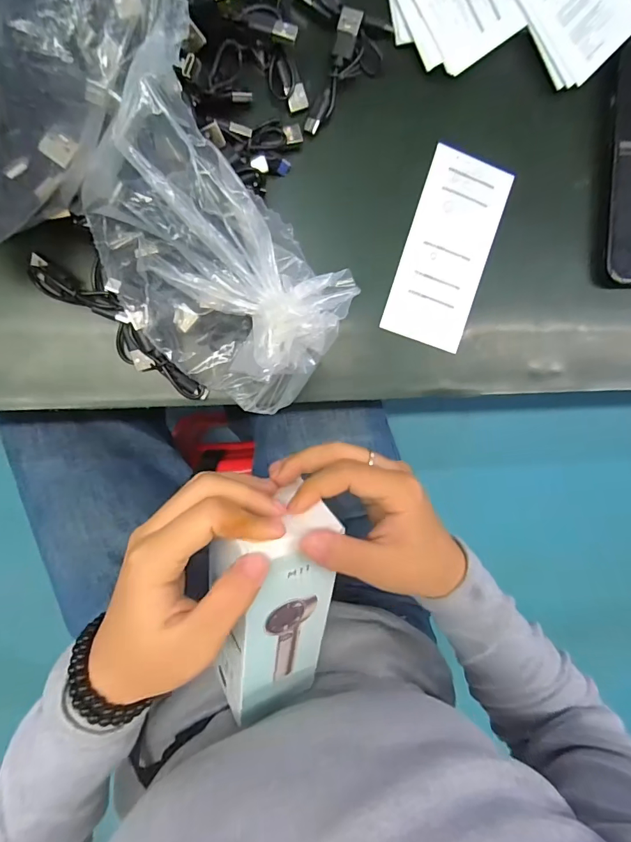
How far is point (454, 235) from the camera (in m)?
0.277
